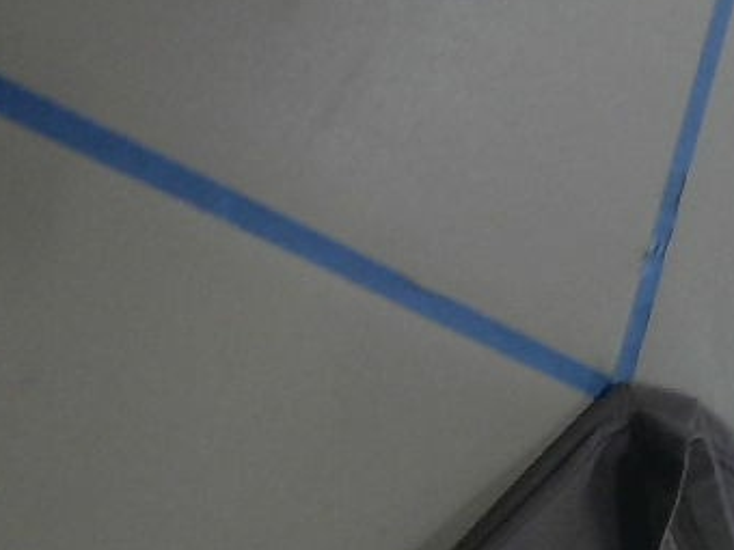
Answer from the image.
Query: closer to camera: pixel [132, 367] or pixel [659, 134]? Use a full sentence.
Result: Depth-wise, of pixel [132, 367] and pixel [659, 134], the nearer is pixel [132, 367].
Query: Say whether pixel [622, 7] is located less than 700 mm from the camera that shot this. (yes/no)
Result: Yes
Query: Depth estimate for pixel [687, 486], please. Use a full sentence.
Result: In this image, the depth of pixel [687, 486] is roughly 389 mm.
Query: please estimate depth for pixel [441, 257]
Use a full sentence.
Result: The z-distance from the camera to pixel [441, 257] is 334 mm.
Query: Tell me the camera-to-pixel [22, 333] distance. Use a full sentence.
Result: Seen from the camera, pixel [22, 333] lies at a depth of 268 mm.
